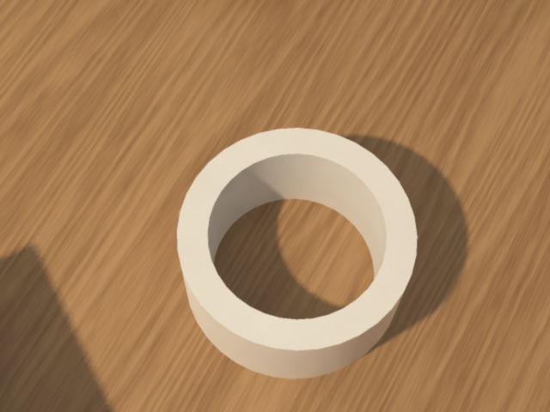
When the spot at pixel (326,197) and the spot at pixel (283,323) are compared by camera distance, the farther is the spot at pixel (326,197).
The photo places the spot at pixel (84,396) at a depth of 41.6 cm.
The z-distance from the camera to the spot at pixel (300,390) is 41.9 cm.
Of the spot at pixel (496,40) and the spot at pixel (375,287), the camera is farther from the spot at pixel (496,40).
